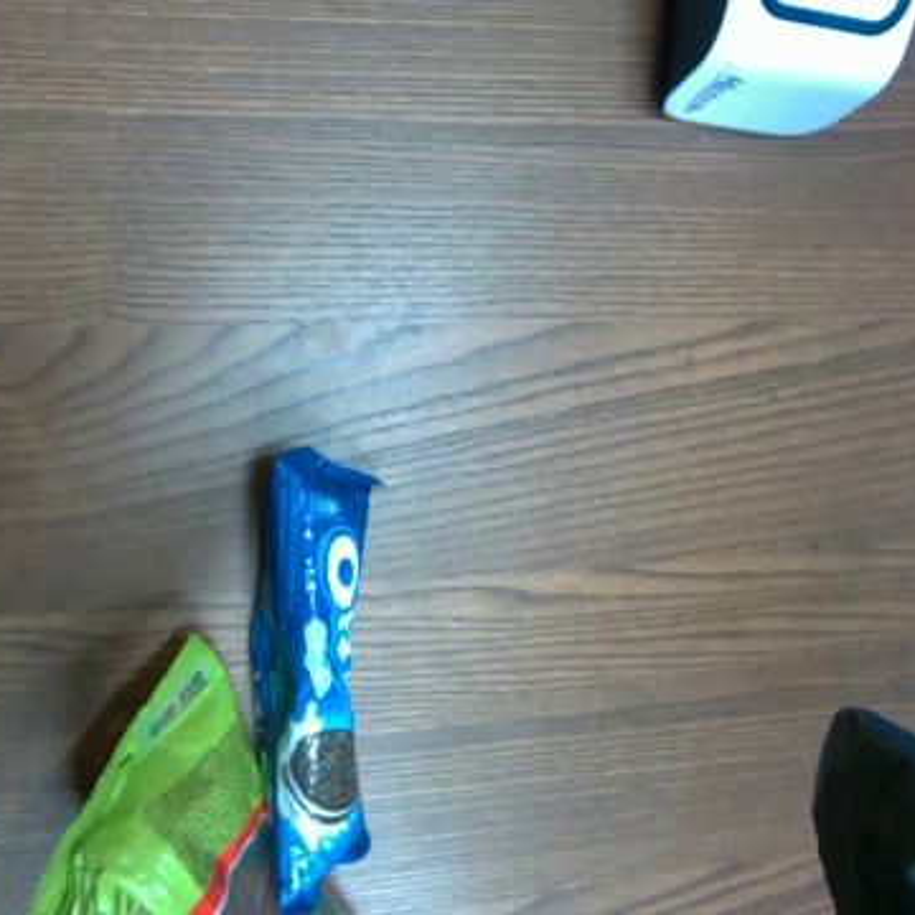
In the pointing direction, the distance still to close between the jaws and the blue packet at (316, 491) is nine inches.
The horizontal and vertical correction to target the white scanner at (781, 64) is seven inches to the right and three inches up.
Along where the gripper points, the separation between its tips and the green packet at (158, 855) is five inches.
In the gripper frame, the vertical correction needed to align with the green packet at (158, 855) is seven inches down.
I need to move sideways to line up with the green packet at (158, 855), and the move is three inches to the left.
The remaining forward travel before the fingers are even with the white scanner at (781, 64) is twelve inches.
